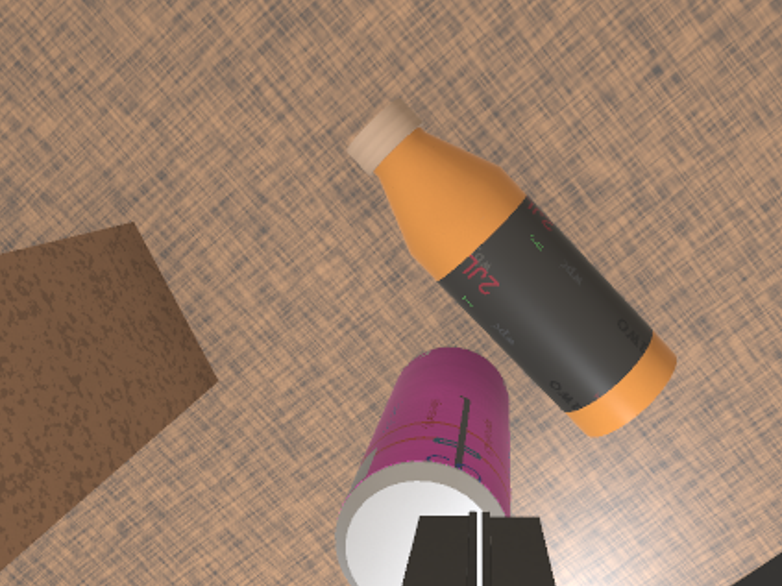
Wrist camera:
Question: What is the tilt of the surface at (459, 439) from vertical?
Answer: ~0 deg

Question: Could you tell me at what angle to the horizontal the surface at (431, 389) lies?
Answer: ~90 deg

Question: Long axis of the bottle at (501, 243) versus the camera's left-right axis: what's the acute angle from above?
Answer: ~45 deg

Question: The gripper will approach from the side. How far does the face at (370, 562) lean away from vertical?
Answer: ~90 deg

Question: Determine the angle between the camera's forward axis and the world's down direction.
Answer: ~14 deg

